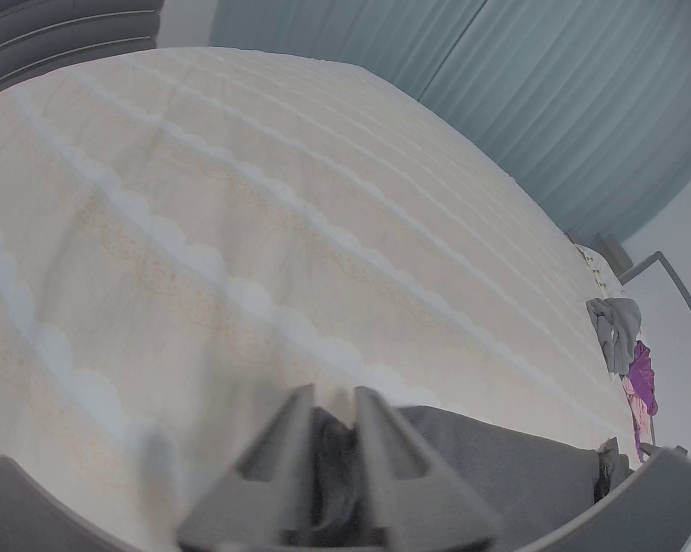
Q1. Distance from camera: which is greater, the spot at pixel x=510, y=256 or the spot at pixel x=382, y=64?
(a) the spot at pixel x=382, y=64
(b) the spot at pixel x=510, y=256
A1. (a) the spot at pixel x=382, y=64

Q2. Figure out whether the spot at pixel x=211, y=252 or the spot at pixel x=141, y=348 is nearer the camera.
(a) the spot at pixel x=211, y=252
(b) the spot at pixel x=141, y=348
A2. (b) the spot at pixel x=141, y=348

Q3. Am I right that the spot at pixel x=486, y=156 is closer to the camera than the spot at pixel x=396, y=363, or not?
(a) No
(b) Yes
A3. (a) No

Q4. Need depth of the spot at pixel x=386, y=203 from the camera.
(a) 21.8 centimetres
(b) 10.4 centimetres
A4. (a) 21.8 centimetres

Q5. Measure the spot at pixel x=396, y=363 to the spot at pixel x=211, y=252, straight line.
(a) 23.1 centimetres
(b) 6.1 centimetres
(c) 11.9 centimetres
A5. (c) 11.9 centimetres

